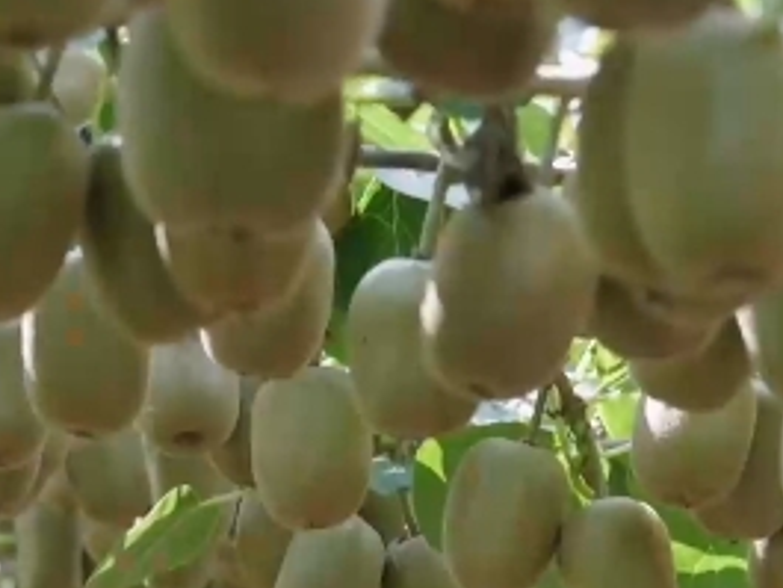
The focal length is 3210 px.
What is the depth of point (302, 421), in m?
0.974
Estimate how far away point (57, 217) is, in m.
0.765
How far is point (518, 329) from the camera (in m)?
0.771
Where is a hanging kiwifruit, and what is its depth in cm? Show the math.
Location: (731, 152)
Opposite edges: (728, 10), (731, 296)
Size in the image = sqrt((731 - 728)^2 + (296 - 10)^2) = 286 px
Physical size: about 6.2 cm
Distance from the camera = focal length * physical size / size in the image = 3210 * 6.2 / 286 = 69.6 cm
